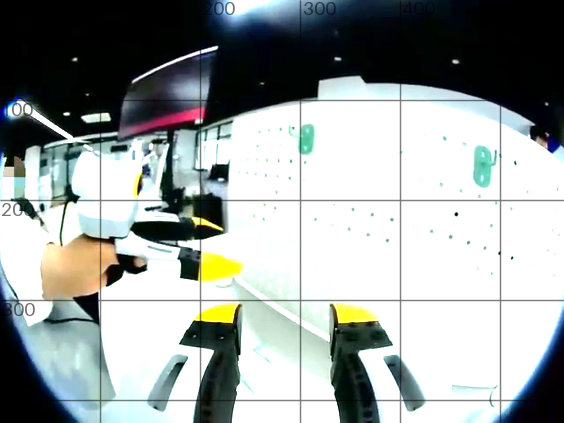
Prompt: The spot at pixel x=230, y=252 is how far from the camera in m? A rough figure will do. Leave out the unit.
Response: 0.43

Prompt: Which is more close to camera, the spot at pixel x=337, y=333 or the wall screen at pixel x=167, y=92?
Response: spot at pixel x=337, y=333

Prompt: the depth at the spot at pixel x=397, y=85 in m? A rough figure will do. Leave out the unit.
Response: 1.82

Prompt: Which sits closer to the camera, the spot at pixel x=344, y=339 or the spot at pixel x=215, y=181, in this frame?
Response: spot at pixel x=344, y=339

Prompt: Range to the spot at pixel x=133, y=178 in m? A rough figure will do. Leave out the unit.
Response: 0.12

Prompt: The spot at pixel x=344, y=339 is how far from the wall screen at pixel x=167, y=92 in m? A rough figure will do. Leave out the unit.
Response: 0.88

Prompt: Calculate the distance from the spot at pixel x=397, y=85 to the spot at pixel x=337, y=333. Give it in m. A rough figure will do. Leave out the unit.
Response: 3.08

